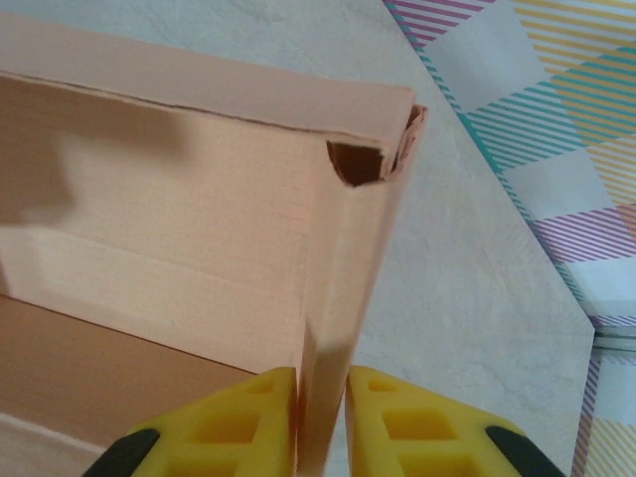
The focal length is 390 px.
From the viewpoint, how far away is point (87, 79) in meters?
0.067

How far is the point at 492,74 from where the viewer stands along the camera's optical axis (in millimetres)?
383

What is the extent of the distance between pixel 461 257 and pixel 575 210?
189mm

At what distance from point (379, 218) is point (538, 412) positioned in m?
0.490

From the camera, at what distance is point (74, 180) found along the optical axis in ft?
0.411

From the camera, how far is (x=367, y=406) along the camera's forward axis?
0.230 feet

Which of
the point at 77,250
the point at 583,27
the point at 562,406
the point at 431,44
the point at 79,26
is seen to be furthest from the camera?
the point at 562,406

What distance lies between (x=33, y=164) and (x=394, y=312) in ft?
0.848

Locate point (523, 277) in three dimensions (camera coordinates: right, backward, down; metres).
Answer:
(0.242, -0.448, 0.044)

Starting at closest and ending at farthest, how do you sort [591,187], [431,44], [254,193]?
[254,193] < [431,44] < [591,187]

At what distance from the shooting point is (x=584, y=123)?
0.377m

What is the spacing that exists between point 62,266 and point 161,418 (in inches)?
4.21

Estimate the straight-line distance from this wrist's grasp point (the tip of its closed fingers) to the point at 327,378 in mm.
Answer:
24

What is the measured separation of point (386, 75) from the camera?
344mm

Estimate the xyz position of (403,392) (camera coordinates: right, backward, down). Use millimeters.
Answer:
(18, -76, 30)

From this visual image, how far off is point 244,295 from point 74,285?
7.0cm

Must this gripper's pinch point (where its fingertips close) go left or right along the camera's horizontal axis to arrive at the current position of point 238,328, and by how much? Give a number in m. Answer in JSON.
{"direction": "left", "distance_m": 0.030}

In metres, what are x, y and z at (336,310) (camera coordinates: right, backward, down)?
(0.004, -0.062, 0.011)

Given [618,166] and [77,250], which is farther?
[618,166]

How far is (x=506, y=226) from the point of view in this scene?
0.438 metres

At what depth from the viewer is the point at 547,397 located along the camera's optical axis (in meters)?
0.448

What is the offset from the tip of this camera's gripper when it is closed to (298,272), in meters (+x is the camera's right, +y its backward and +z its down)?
(-0.006, -0.034, -0.024)

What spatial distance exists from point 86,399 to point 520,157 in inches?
18.04

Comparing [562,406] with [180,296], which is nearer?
[180,296]

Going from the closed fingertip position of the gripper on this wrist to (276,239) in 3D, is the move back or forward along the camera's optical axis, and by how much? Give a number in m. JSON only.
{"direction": "forward", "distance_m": 0.030}

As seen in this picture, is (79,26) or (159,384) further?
(79,26)

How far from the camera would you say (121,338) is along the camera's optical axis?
0.158 meters
